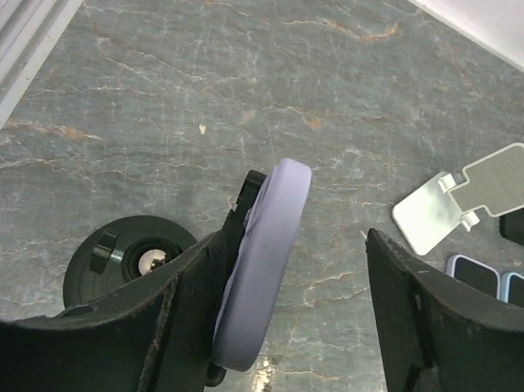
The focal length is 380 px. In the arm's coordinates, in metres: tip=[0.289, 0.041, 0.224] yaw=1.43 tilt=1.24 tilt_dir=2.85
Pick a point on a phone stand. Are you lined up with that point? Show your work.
Phone stand: pixel (506, 181)
Spot straight below the gripper: (208, 282)
Error right in the picture ≈ 0.284 m
Error up in the picture ≈ 0.103 m
Picture right, in the arm's axes = (cos(yaw), sin(yaw)) = (cos(1.43), sin(1.43)) = (0.140, 0.990)
Picture up, in the arm's axes = (-sin(yaw), cos(yaw)) = (-0.990, 0.140)
Move = error right · picture right + error up · picture up = 0.284 · (0.140, 0.990) + 0.103 · (-0.990, 0.140) = (-0.062, 0.296) m
Goal = tip + move = (0.289, 0.041) + (-0.062, 0.296) = (0.227, 0.337) m
Length of the move = √((-0.062)² + 0.296²) = 0.302 m
Lined up (within 0.02 m)? 0.302 ≥ 0.02, so no
